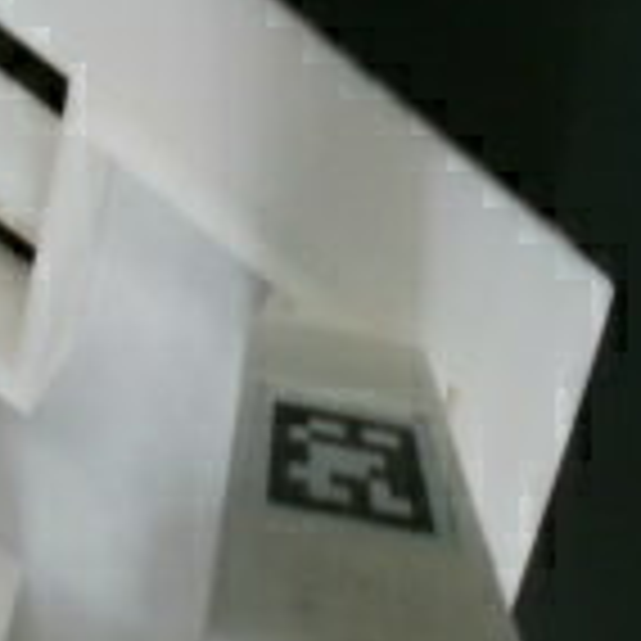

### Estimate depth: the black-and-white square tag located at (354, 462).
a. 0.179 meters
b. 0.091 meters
b

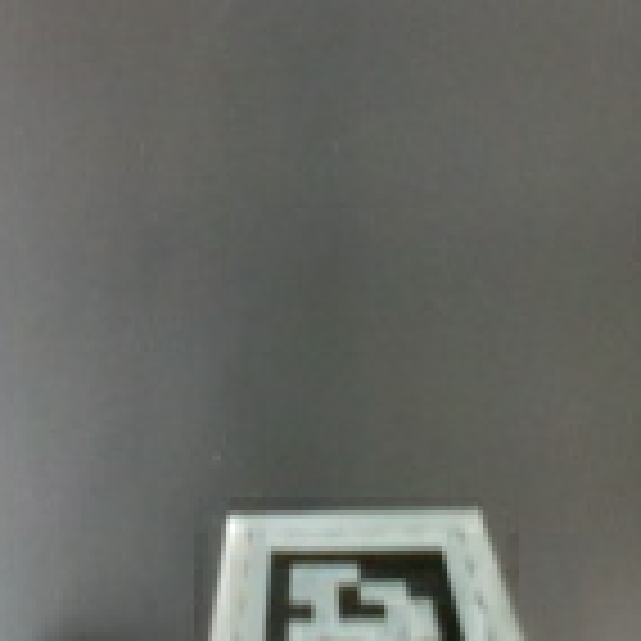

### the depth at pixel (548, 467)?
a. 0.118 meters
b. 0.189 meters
b

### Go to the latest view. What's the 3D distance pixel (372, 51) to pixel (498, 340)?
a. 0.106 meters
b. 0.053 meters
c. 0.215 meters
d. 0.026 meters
b

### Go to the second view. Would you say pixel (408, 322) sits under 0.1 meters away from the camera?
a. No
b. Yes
a

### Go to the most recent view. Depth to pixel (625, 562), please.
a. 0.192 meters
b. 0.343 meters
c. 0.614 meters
a

